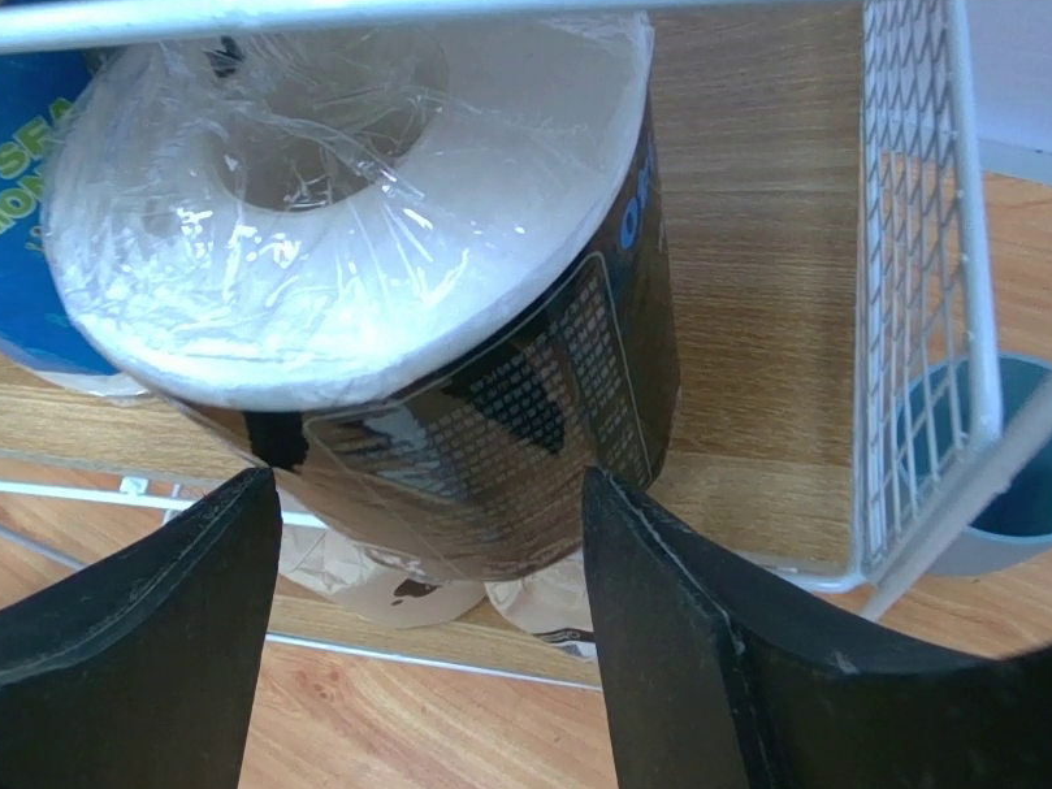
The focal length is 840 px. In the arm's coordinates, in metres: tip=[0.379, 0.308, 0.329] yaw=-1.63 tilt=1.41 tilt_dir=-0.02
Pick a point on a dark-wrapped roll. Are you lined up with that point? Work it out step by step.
Dark-wrapped roll: at (468, 317)
Going straight down, the gripper lands at: (425, 489)
Error right in the image ≈ 0.021 m
Error up in the image ≈ -0.004 m
Image right, in the arm's axes = (cos(yaw), sin(yaw)) = (cos(-1.63), sin(-1.63)) = (-0.059, -0.998)
Image up, in the arm's axes = (-sin(yaw), cos(yaw)) = (0.998, -0.059)
Move = error right × image right + error up × image up = 0.021 × (-0.059, -0.998) + (-0.004) × (0.998, -0.059) = (-0.005, -0.021) m
New position = tip + move = (0.379, 0.308) + (-0.005, -0.021) = (0.374, 0.287) m
Length of the move = √((-0.005)² + (-0.021)²) = 0.022 m
Lined up (within 0.02 m)? 0.022 ≥ 0.02, so no
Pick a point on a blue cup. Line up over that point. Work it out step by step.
Blue cup: at (1044, 484)
Going straight down, the gripper lands at: (425, 489)
Error right in the image ≈ 0.198 m
Error up in the image ≈ 0.080 m
Image right, in the arm's axes = (cos(yaw), sin(yaw)) = (cos(-1.63), sin(-1.63)) = (-0.059, -0.998)
Image up, in the arm's axes = (-sin(yaw), cos(yaw)) = (0.998, -0.059)
Move = error right × image right + error up × image up = 0.198 × (-0.059, -0.998) + 0.080 × (0.998, -0.059) = (0.068, -0.202) m
New position = tip + move = (0.379, 0.308) + (0.068, -0.202) = (0.447, 0.106) m
Length of the move = √(0.068² + (-0.202)²) = 0.213 m
Lined up to begin with (within 0.02 m)? 0.213 ≥ 0.02, so no
